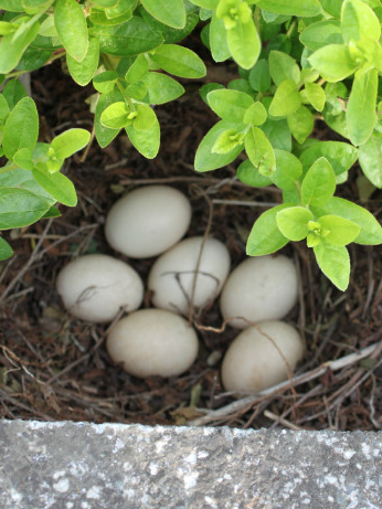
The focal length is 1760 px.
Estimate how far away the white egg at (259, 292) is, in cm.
118.2
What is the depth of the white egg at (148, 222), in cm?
118.0
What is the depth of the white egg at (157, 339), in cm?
116.6
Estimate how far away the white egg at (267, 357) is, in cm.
116.1
